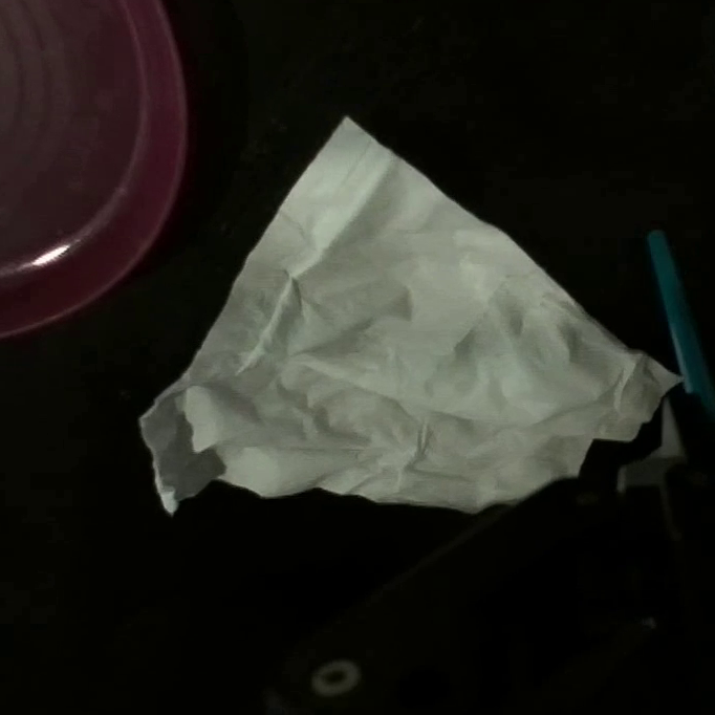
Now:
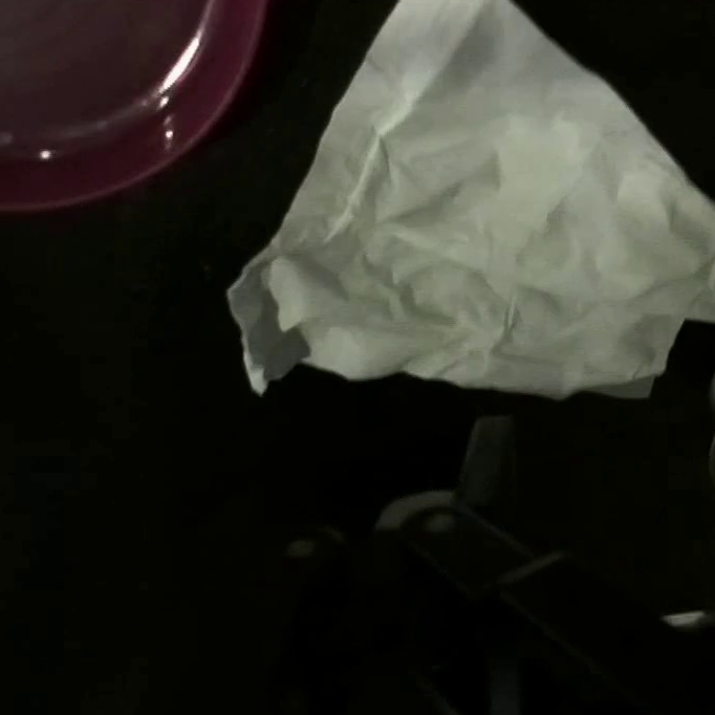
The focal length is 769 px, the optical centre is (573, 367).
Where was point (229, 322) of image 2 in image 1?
[142, 448]
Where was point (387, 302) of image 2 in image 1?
[301, 424]
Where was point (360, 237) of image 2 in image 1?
[274, 366]
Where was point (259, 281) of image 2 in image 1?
[173, 407]
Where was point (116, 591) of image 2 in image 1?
[18, 706]
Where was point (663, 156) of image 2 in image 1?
[561, 295]
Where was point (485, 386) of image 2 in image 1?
[400, 501]
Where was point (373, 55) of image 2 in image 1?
[285, 209]
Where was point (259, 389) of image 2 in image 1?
[170, 509]
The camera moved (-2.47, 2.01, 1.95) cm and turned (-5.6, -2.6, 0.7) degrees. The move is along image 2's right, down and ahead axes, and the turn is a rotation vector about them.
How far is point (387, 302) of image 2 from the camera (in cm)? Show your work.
Match in image 1: (301, 424)
Lens distortion: small
Corrected for the turn = (301, 424) rotated by (5.6, 2.6, -0.7) degrees = (341, 351)
Disparity in y = 351 - 302 = 49 px
Pixels from centre = 351 - 367 = -16 px
Depth = (focal length × move down - pixels from centre × move ahead) / disparity = (769 × 2.01 - (-16) × 1.95) / 49 = (1545.69 - (-31.2)) / 49 = 1576.89 / 49 = 32.2 cm
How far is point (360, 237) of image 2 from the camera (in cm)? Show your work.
Match in image 1: (274, 366)
Lens distortion: small
Corrected for the turn = (274, 366) rotated by (5.6, 2.6, -0.7) degrees = (312, 295)
Disparity in y = 295 - 237 = 58 px
Pixels from centre = 295 - 367 = -72 px
Depth = (focal length × move down - pixels from centre × move ahead) / disparity = (769 × 2.01 - (-72) × 1.95) / 58 = (1545.69 - (-140.4)) / 58 = 1686.09 / 58 = 29.1 cm
